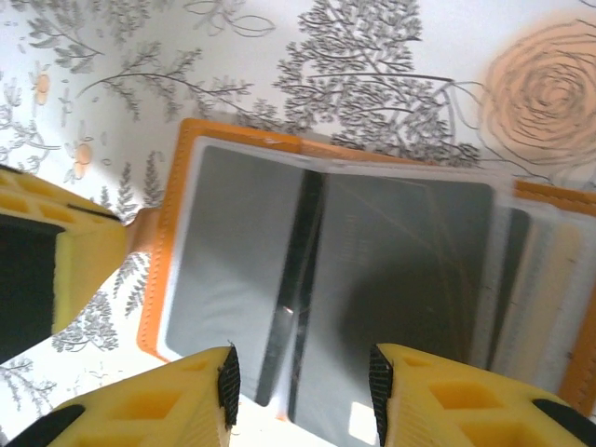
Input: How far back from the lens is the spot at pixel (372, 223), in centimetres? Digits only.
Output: 10.5
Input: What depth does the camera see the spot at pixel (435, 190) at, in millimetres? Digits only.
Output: 96
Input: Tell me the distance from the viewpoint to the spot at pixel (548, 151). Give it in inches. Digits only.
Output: 4.0
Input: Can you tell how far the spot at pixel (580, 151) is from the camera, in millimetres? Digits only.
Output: 98
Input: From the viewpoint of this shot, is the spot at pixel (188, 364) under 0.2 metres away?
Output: yes
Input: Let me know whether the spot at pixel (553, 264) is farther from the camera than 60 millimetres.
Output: yes
